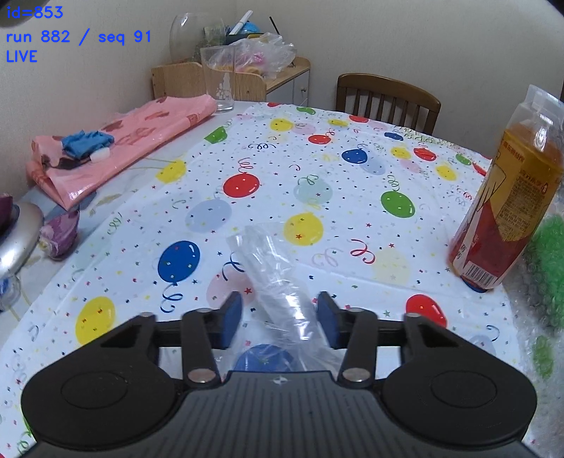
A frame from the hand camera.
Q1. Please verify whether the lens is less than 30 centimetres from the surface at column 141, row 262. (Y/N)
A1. Y

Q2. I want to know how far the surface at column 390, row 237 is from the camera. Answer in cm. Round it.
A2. It's roughly 24 centimetres from the lens.

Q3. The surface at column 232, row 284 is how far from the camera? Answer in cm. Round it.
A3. Somewhere near 20 centimetres.

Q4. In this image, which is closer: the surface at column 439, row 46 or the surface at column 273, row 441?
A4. The surface at column 273, row 441 is closer.

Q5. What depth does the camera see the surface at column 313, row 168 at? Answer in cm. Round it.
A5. It's roughly 33 centimetres from the lens.

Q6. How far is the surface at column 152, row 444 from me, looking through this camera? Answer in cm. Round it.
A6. Its depth is about 3 centimetres.

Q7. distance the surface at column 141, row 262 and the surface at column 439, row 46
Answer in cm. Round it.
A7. 123 centimetres

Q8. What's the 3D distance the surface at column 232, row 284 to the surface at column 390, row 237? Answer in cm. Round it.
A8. Looks like 16 centimetres.

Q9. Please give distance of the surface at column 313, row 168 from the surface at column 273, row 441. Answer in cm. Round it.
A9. approx 32 centimetres

